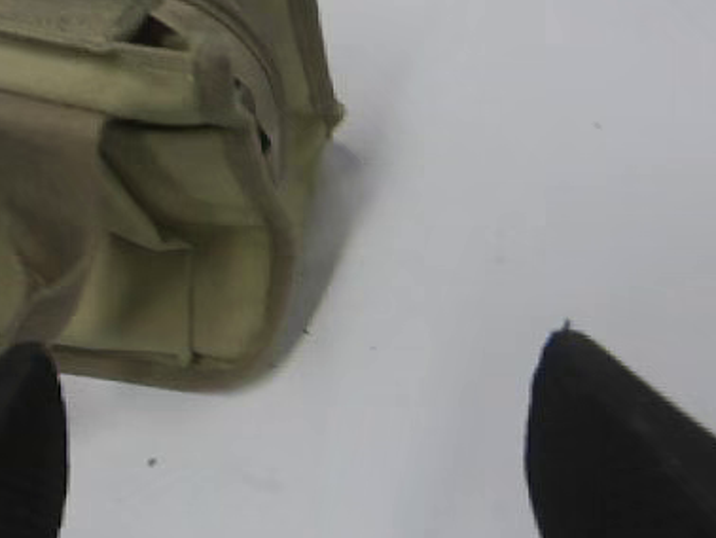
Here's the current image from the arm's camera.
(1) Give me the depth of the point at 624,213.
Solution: About 431 millimetres.
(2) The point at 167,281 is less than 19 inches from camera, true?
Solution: Yep.
